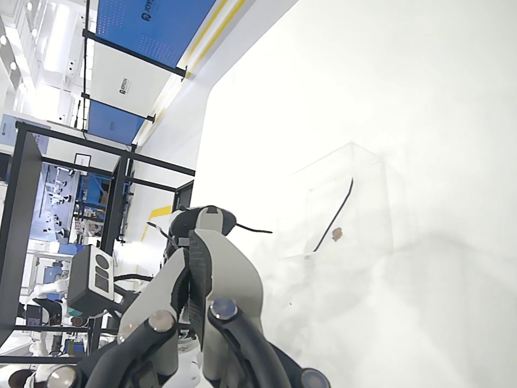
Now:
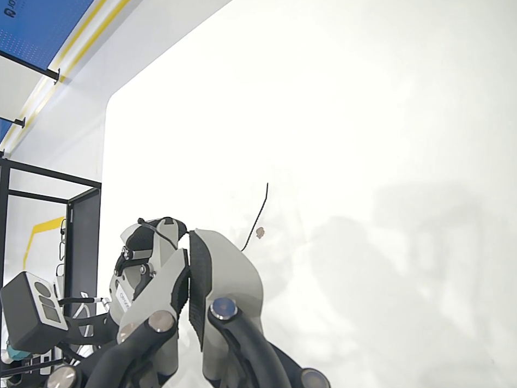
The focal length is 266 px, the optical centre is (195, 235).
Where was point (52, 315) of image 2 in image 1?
[102, 284]
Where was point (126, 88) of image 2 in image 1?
[225, 77]
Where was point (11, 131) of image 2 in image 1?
[143, 126]
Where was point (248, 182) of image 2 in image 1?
[330, 175]
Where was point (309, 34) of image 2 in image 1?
out of view
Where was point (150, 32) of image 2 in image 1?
[269, 20]
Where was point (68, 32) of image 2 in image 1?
[194, 30]
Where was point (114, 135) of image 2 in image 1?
[210, 125]
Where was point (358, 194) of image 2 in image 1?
[476, 198]
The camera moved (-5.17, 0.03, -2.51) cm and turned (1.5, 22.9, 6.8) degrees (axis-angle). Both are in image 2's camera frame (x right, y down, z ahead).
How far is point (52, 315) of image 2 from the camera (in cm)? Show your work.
Match in image 1: (102, 284)
Lens distortion: small
With the camera's turn undone = (102, 284) rotated by (-1.5, -22.9, -6.8) degrees = (-37, 327)
Shift in x = -37 - 52 = -89 px
Pixels from centre = -37 - 195 = -232 px
Depth = (focal length * move right - pixels from centre * move ahead) / shift = (266 * (-5.17) - (-232) * (-2.51)) / (-89) = (-1375.22 - 582.32) / (-89) = -1957.54 / (-89) = 22.0 cm
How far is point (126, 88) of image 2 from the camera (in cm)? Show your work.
Match in image 1: (225, 77)
Lens distortion: too large to triangulate
Depth ~ 62.3 cm
